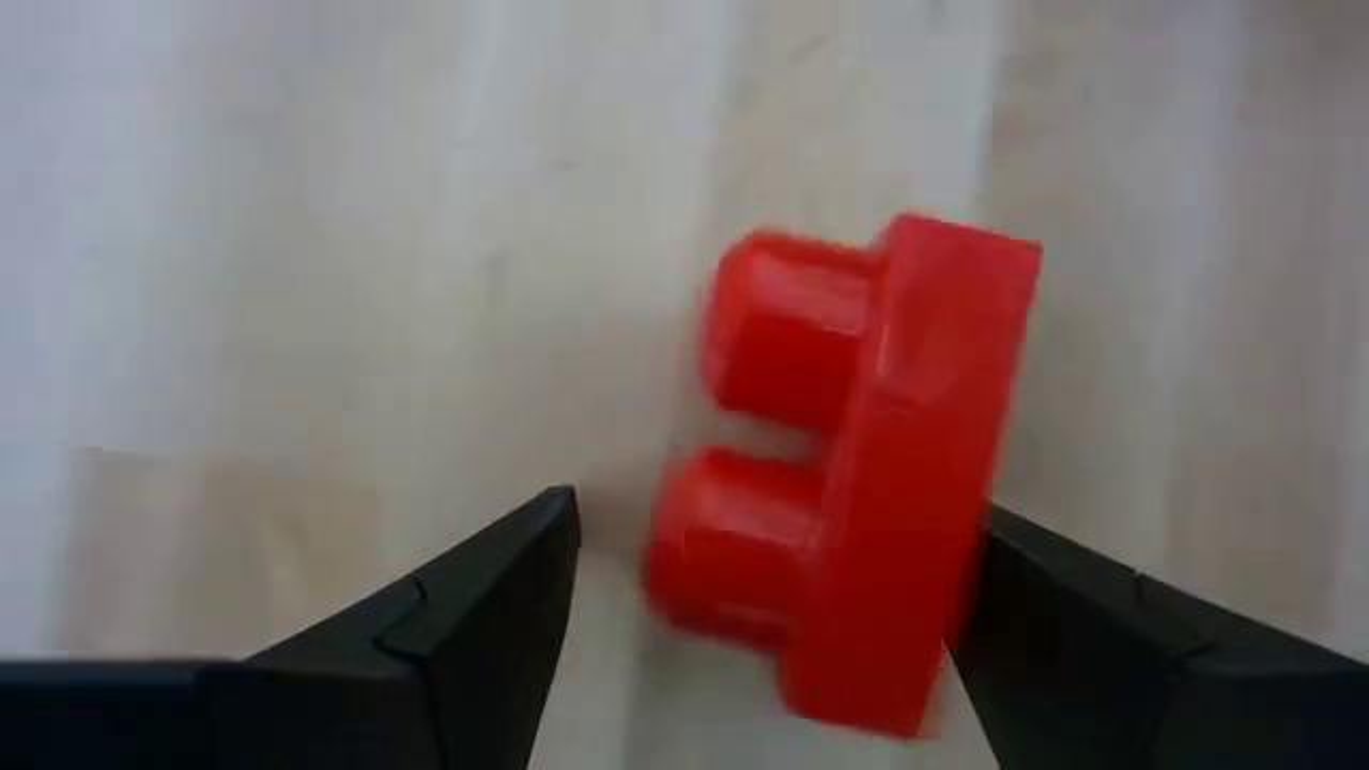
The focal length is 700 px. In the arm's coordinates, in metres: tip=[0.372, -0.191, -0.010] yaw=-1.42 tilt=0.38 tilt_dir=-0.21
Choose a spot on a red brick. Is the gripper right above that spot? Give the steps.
Red brick: pixel (869, 482)
Going straight down, the gripper lands at: (754, 512)
Gap right in the picture ≈ 0.004 m
Gap up in the picture ≈ 0.008 m
Picture right, in the arm's axes = (cos(yaw), sin(yaw)) = (cos(-1.42), sin(-1.42)) = (0.150, -0.989)
Picture up, in the arm's axes = (-sin(yaw), cos(yaw)) = (0.989, 0.150)
Move = gap right × picture right + gap up × picture up = 0.004 × (0.150, -0.989) + 0.008 × (0.989, 0.150) = (0.009, -0.003) m
Goal = tip + move = (0.372, -0.191) + (0.009, -0.003) = (0.381, -0.194) m
Length of the move = √(0.009² + (-0.003)²) = 0.009 m
Lined up (within 0.02 m)? 0.009 < 0.02, so yes
